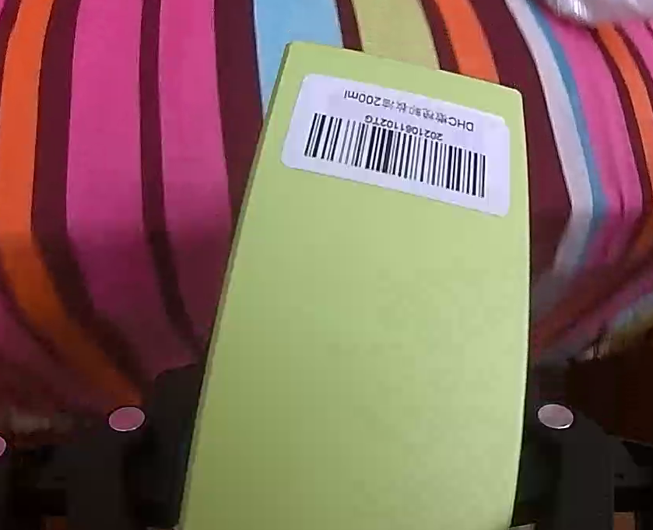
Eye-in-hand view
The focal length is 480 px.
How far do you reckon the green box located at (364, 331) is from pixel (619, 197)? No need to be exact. 17 cm.
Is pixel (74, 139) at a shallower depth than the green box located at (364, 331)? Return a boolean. False
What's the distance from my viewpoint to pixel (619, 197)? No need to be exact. 18 cm.
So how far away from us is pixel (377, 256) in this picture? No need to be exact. 7 cm.
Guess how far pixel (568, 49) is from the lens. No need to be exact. 19 cm.
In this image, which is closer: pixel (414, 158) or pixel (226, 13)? Pixel (414, 158).
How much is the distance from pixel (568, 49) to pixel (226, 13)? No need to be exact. 15 cm.
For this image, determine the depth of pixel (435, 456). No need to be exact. 7 cm.
